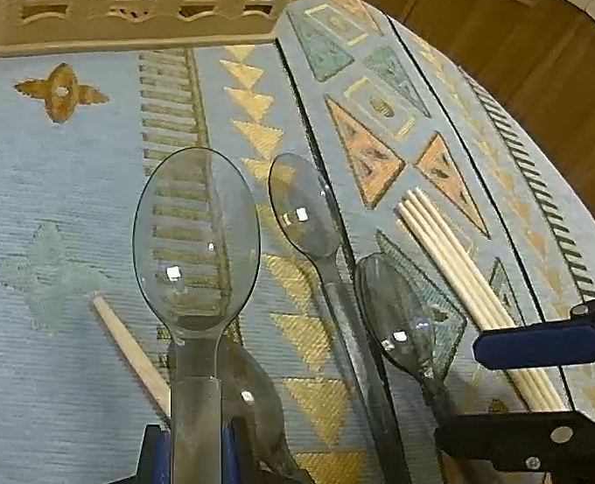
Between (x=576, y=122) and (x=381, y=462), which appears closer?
(x=381, y=462)

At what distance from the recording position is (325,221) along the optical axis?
0.250 m

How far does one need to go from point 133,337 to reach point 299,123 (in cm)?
16.1

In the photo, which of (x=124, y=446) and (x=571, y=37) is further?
(x=571, y=37)

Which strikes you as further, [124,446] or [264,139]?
[264,139]

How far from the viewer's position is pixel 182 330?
138 millimetres

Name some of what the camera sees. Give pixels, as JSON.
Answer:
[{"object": "clear plastic spoon", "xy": [197, 245]}]

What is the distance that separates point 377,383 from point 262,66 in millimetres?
198

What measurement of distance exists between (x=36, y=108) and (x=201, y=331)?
145mm

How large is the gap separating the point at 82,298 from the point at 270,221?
0.300 feet

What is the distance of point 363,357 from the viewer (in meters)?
0.213

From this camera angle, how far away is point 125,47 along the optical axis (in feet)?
0.874

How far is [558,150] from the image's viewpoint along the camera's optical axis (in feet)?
3.337

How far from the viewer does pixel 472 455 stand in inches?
7.11

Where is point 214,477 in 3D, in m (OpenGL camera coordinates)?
(-0.018, -0.055, -0.116)

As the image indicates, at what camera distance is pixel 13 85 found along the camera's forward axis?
0.717 feet

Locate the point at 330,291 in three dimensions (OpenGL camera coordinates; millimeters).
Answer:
(14, -21, -226)

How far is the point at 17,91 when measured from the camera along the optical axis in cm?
21.7
